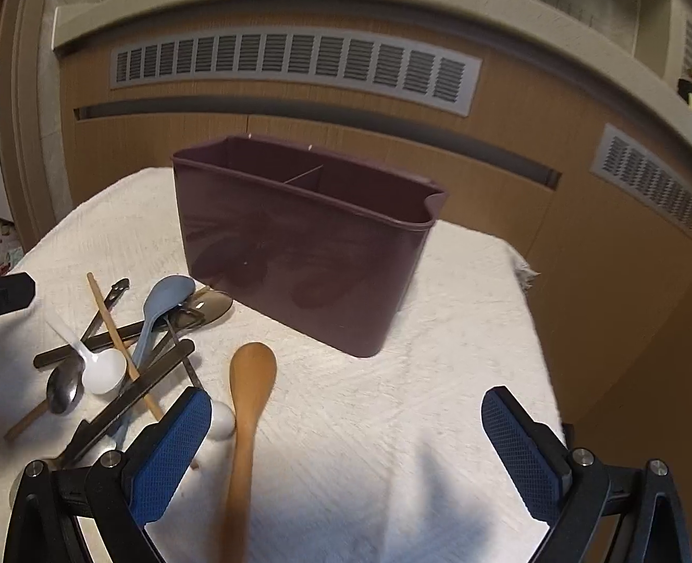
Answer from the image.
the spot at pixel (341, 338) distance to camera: 21.0 centimeters
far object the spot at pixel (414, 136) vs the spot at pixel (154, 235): The spot at pixel (414, 136)
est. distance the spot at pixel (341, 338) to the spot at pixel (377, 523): 11.9 centimeters
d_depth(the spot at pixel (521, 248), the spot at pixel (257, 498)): 29.2 centimeters
